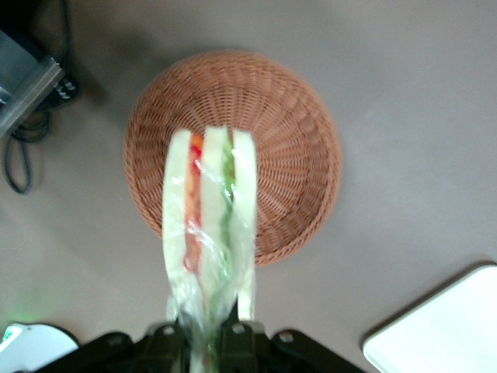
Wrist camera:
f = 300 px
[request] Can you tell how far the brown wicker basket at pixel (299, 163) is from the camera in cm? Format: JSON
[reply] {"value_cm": 42.9}
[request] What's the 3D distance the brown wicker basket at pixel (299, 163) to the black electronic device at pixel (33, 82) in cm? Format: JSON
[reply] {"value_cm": 36.1}
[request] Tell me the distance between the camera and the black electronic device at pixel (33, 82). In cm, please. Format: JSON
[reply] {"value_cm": 37.9}
